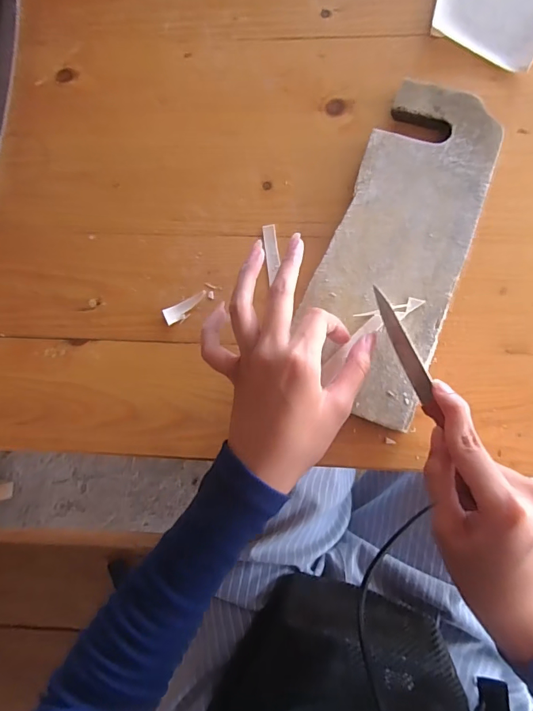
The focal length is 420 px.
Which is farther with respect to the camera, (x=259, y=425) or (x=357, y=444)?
(x=357, y=444)

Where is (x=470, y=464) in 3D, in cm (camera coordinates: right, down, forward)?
(11.6, 6.2, 23.9)

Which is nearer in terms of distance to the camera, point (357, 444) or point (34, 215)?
point (357, 444)

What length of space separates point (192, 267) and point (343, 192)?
13.7 centimetres

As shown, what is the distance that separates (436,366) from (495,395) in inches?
1.85

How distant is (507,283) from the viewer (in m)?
0.32

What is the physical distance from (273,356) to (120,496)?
94.7 cm

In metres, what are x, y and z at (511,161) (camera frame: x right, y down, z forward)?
(0.194, -0.153, 0.333)

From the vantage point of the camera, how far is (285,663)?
1.035 feet

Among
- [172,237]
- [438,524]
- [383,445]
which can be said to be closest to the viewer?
[438,524]

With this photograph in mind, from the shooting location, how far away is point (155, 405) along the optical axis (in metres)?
0.33

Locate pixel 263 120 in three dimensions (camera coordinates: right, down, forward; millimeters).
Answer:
(-2, -197, 354)

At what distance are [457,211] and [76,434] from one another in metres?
0.34

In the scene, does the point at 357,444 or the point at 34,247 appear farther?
the point at 34,247

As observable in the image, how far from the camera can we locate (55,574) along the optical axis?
52.5 cm

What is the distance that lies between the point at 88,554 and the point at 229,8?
0.62m

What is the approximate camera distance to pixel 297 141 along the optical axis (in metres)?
0.35

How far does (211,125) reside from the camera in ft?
1.17

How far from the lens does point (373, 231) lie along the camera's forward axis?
32.4 cm

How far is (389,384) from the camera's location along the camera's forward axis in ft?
1.00

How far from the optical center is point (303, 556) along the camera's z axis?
1.269 feet

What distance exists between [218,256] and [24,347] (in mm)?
173

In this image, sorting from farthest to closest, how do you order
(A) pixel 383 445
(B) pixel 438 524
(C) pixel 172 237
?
(C) pixel 172 237
(A) pixel 383 445
(B) pixel 438 524
